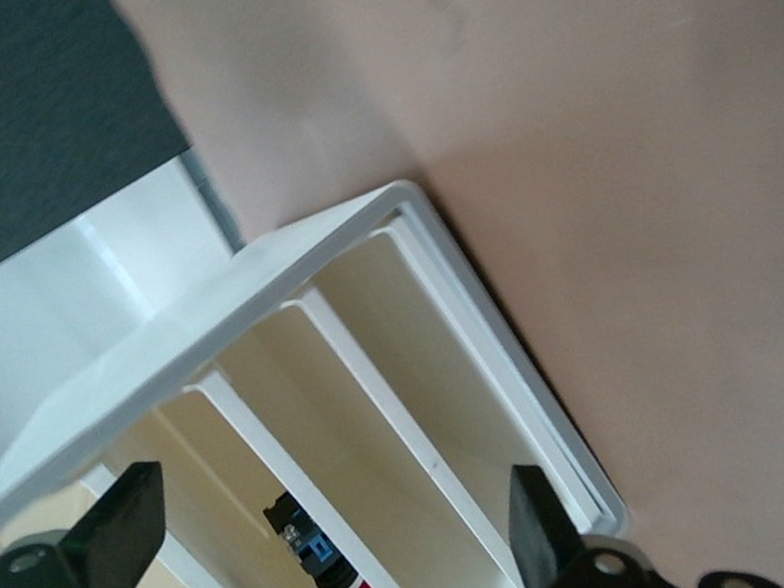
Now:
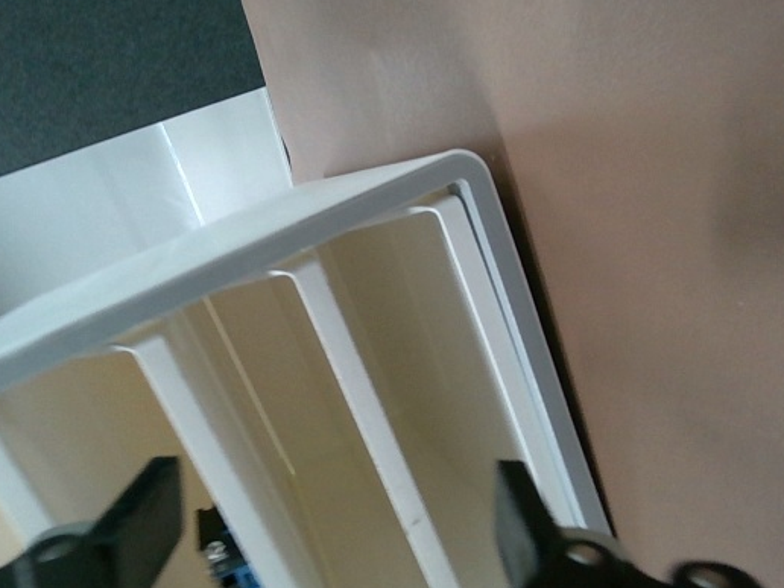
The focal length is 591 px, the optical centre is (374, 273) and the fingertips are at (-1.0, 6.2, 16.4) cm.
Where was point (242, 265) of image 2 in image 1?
[264, 302]
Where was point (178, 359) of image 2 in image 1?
[232, 385]
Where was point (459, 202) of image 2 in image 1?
[403, 220]
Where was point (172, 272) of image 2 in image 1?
[210, 324]
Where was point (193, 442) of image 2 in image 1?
[260, 447]
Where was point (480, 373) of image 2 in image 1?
[459, 354]
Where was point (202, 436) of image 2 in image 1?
[266, 441]
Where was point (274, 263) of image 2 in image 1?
[285, 296]
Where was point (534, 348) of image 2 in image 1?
[496, 325]
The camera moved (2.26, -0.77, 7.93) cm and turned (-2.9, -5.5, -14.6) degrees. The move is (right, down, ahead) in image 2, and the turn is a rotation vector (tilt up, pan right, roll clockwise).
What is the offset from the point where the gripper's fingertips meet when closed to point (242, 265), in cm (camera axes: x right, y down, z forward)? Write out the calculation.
Match in image 1: (264, 302)
Lens distortion: small
Corrected for the turn = (264, 302) rotated by (2.9, 5.5, 14.6) degrees = (321, 251)
Parallax in x = 321 - 242 = 79 px
Pixels from centre = 321 - 374 = -53 px
Depth = (focal length · move right - pixels from centre · move ahead) / parallax = (591 · 2.26 - (-53) · 7.93) / 79 = (1335.66 - (-420.29)) / 79 = 1755.95 / 79 = 22.2 cm
Right of the camera = (x - centre x) · depth / focal length = (242 - 374) · 22.2 / 591 = -5.0 cm
Down from the camera = (y - centre y) · depth / focal length = (265 - 273) · 22.2 / 591 = -0.3 cm
Offset = (right, down, depth) - fingertips = (-5.0, -0.3, 22.2) - (-1.0, 6.2, 16.4) = (-4.0, -6.5, 5.8) cm
Between the fingers? no
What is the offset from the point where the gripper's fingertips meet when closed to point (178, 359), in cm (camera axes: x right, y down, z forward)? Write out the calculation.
Match in image 1: (232, 385)
Lens distortion: small
Corrected for the turn = (232, 385) rotated by (2.9, 5.5, 14.6) degrees = (272, 322)
Parallax in x = 272 - 178 = 94 px
Pixels from centre = 272 - 374 = -102 px
Depth = (focal length · move right - pixels from centre · move ahead) / parallax = (591 · 2.26 - (-102) · 7.93) / 94 = (1335.66 - (-808.86)) / 94 = 2144.52 / 94 = 22.8 cm
Right of the camera = (x - centre x) · depth / focal length = (178 - 374) · 22.8 / 591 = -7.6 cm
Down from the camera = (y - centre y) · depth / focal length = (359 - 273) · 22.8 / 591 = 3.3 cm
Offset = (right, down, depth) - fingertips = (-7.6, 3.3, 22.8) - (-1.0, 6.2, 16.4) = (-6.6, -2.9, 6.4) cm
Between the fingers? no
